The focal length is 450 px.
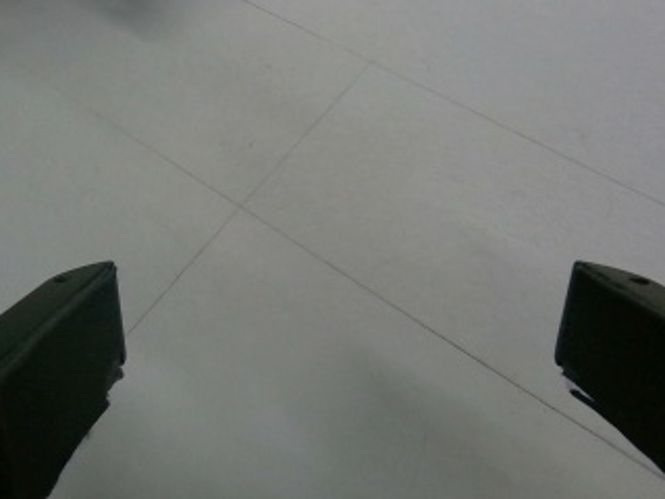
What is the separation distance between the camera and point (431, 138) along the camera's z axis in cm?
18.9

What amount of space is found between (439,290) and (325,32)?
0.133m

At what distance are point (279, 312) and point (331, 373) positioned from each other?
2.6 centimetres

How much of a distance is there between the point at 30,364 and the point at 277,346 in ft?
0.309

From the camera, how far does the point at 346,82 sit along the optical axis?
199 mm

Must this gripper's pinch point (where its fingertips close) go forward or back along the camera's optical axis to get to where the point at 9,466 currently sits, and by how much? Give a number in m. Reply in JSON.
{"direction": "back", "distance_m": 0.057}

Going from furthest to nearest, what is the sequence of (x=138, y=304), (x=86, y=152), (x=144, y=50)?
(x=144, y=50)
(x=86, y=152)
(x=138, y=304)

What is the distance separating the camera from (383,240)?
168mm

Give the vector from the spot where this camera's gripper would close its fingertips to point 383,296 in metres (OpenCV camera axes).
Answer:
(0.018, 0.010, 0.046)

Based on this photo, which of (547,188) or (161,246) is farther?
(547,188)

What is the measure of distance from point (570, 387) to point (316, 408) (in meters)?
0.081

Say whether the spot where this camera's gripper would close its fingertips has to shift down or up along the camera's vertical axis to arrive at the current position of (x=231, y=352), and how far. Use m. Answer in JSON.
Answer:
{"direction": "down", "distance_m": 0.028}

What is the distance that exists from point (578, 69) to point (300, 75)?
0.409 feet

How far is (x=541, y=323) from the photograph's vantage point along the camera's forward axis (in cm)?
15.8

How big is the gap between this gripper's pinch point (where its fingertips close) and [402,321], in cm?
5.2

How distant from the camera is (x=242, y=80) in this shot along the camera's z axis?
7.74 inches

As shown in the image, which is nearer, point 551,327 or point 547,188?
point 551,327

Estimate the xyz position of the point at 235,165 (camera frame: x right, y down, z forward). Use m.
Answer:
(-0.039, -0.034, 0.178)

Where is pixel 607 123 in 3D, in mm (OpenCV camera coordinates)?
(115, -53, 198)

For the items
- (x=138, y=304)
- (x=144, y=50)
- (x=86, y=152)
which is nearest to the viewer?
(x=138, y=304)

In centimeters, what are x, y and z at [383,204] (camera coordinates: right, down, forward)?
(1.9, -1.7, 17.4)

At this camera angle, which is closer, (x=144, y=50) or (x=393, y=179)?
(x=393, y=179)

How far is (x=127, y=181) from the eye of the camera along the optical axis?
0.171 metres

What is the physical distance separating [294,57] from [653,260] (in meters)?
0.164

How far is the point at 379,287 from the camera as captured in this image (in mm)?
160

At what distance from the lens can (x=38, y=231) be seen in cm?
16.0

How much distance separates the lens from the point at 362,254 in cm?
16.5
